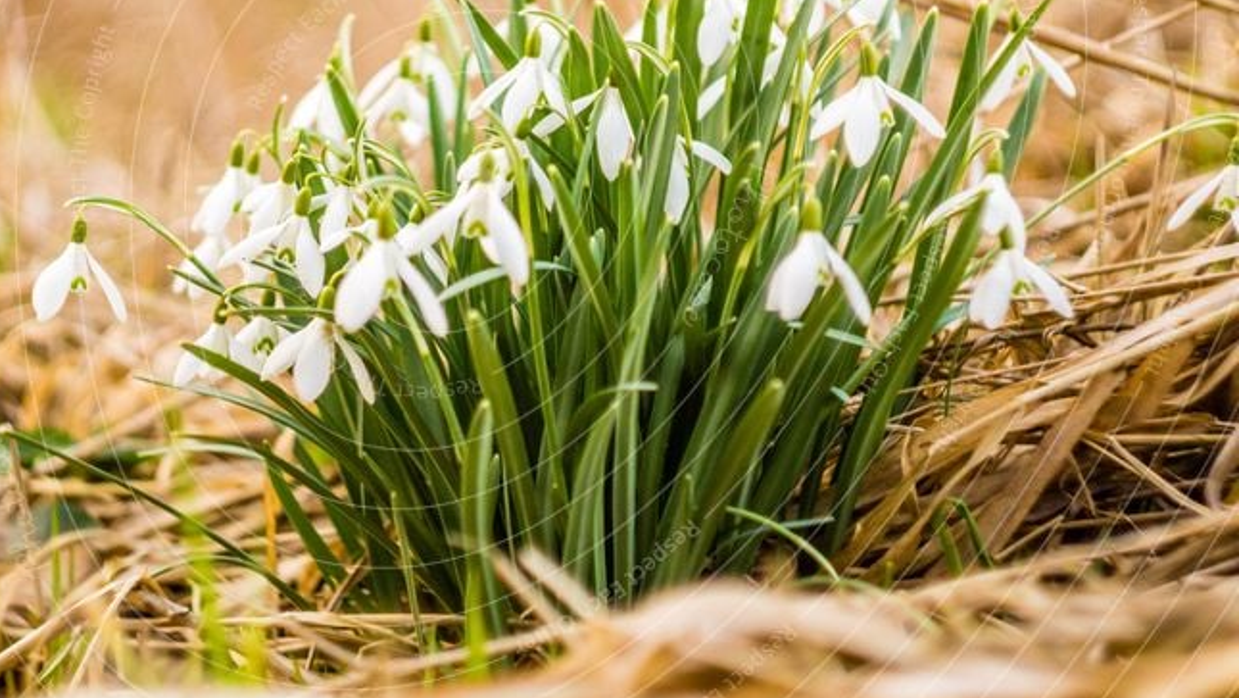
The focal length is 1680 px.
Based on the photo, the length of the drooping white petal located at (508, 243) is estimated at 2.0 cm.
In reality, the snowdrop flower located at (481, 220) is 2.5 cm wide.
In the real scene, the clump of plants located at (611, 270) and the snowdrop flower located at (481, 220) are separated by 4.5 cm, point to point.
The drooping white petal located at (508, 243) has a width of 0.9 cm.
